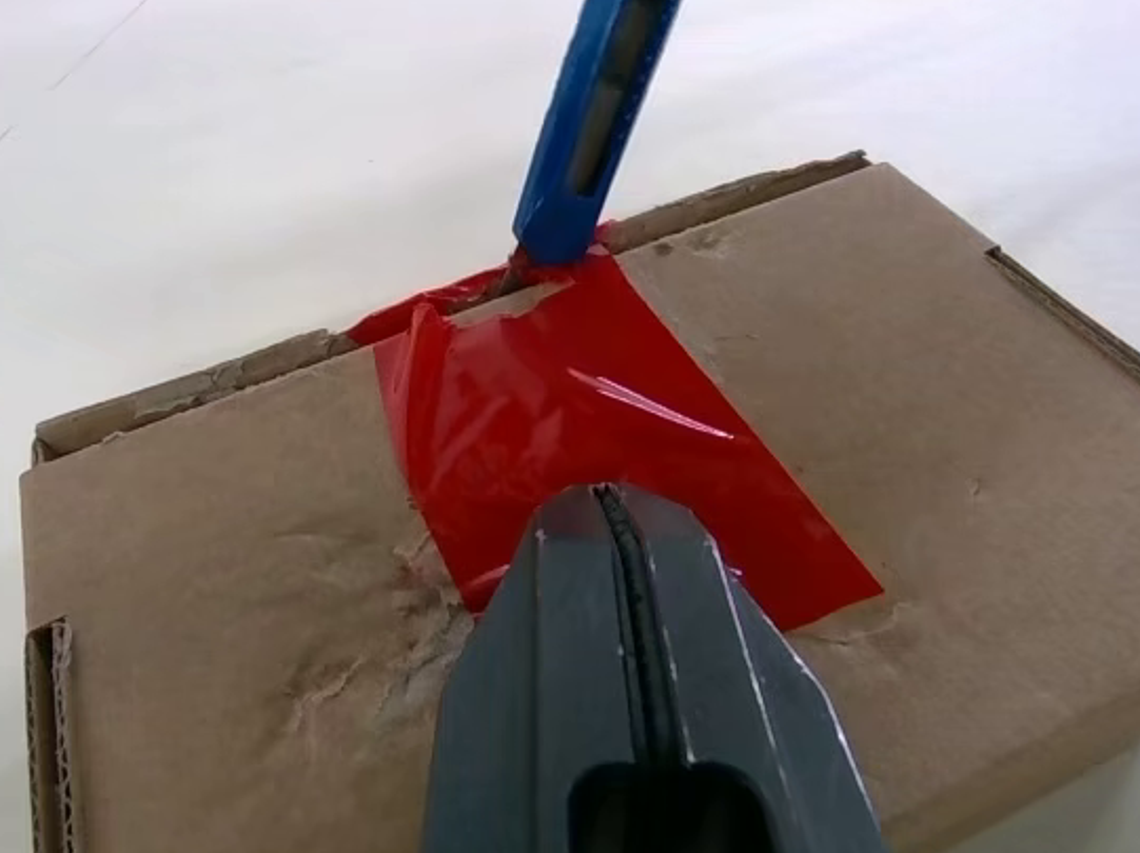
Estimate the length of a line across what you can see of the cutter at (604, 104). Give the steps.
True span: about 1.3 cm
Edges: (555, 85), (636, 117)
Apparent span = sqrt((636 - 555)^2 + (117 - 85)^2) = 87 px
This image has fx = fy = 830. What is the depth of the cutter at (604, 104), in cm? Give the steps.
Distance = focal length * true span / apparent span = 830 * 1.3 / 87 = 12.4 cm
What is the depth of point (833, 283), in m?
0.133
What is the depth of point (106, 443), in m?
0.122
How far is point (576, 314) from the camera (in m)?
0.130
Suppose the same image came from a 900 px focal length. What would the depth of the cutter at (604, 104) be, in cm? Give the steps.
Distance = focal length * true span / apparent span = 900 * 1.3 / 87 = 13.4 cm
